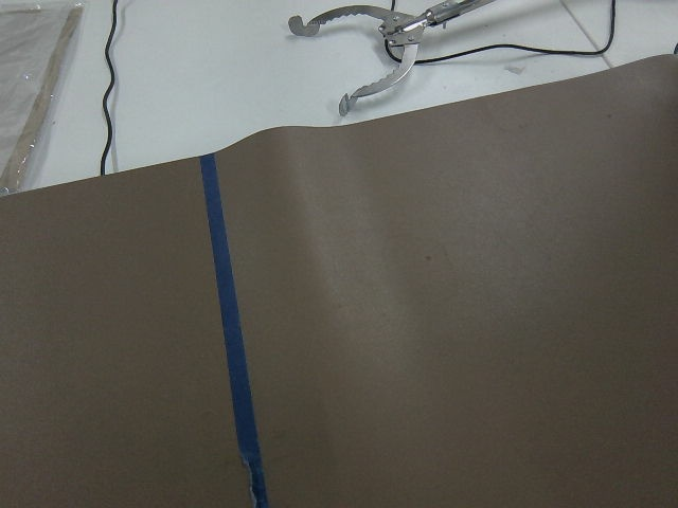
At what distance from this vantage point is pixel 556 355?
0.865 feet

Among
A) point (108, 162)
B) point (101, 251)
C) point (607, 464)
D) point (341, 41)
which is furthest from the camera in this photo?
point (341, 41)

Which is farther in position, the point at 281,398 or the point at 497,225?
the point at 497,225

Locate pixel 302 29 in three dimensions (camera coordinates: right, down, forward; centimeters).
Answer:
(-4.1, -25.5, 55.1)

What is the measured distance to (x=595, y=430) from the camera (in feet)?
0.80

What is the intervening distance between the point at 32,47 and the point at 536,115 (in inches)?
21.39

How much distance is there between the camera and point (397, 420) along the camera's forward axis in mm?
250

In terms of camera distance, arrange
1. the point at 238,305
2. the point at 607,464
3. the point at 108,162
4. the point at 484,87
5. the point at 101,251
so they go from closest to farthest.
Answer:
the point at 607,464
the point at 238,305
the point at 101,251
the point at 108,162
the point at 484,87

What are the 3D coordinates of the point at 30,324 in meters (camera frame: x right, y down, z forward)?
(-0.179, 0.039, 0.284)

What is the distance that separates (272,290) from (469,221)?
0.420ft

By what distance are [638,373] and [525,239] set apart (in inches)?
3.67

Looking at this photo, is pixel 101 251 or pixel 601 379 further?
pixel 101 251

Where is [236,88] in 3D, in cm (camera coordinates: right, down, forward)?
(-10.8, -17.8, 51.9)

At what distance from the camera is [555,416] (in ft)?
0.81

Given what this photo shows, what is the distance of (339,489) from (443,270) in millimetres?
132

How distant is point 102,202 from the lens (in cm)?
32.3

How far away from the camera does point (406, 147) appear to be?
0.34 metres

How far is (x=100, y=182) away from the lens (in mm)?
332

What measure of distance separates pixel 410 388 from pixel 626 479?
0.358ft

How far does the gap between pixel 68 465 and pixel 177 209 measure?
15.7cm

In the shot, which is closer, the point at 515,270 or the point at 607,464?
the point at 607,464

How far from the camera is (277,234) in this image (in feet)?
1.00

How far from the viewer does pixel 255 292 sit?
28.8 centimetres
